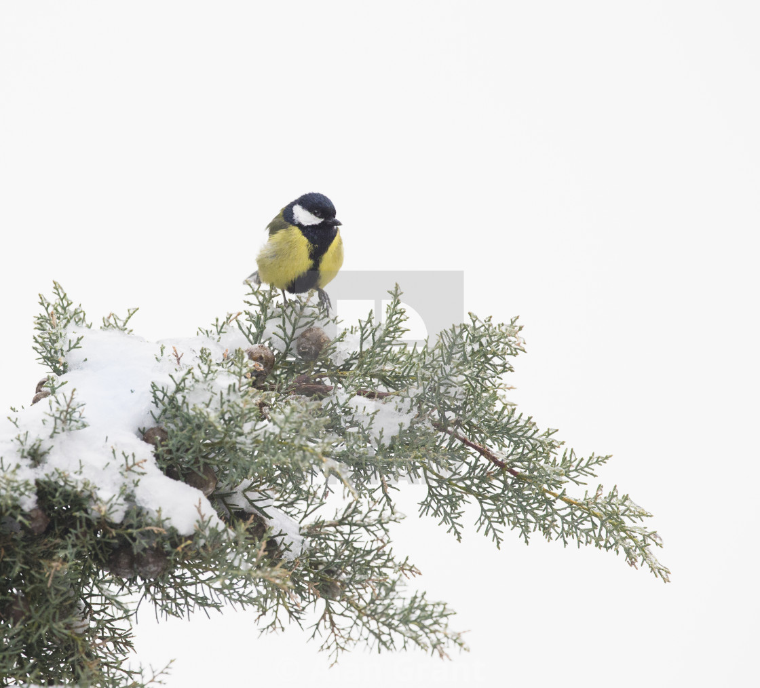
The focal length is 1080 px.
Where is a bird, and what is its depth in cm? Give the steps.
Location: (302, 247)
Endpoints: (285, 298), (321, 195)
Size in pixels = √((321 − 285)² + (298 − 195)²) = 109 px
Real size ≈ 7.6 cm
Distance = focal length × real size ÷ size in pixels = 1080 × 7.6 ÷ 109 = 75.3 cm
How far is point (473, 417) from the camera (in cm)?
59.2
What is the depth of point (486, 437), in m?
0.598
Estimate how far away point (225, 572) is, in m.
0.501
